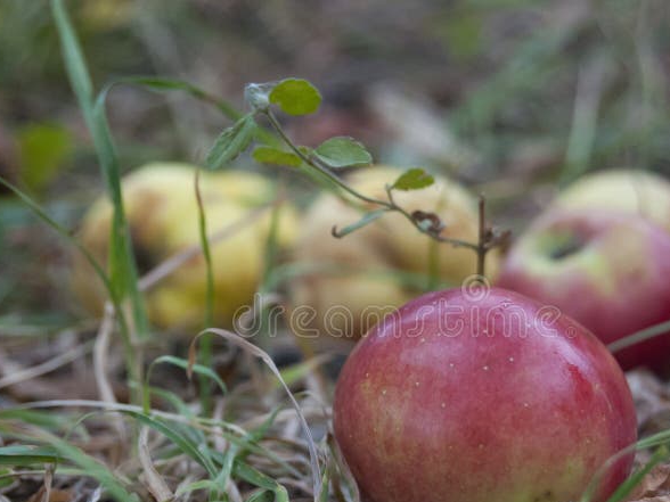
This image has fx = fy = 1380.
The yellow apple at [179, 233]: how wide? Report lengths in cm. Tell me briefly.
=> Looks like 8.2 cm.
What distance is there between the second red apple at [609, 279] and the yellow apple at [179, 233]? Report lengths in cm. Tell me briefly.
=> Around 16.6 cm.
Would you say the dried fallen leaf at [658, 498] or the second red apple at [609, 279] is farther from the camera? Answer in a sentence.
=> The second red apple sits farther back.
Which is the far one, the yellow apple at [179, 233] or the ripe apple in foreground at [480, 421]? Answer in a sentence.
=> The yellow apple lies farther out.
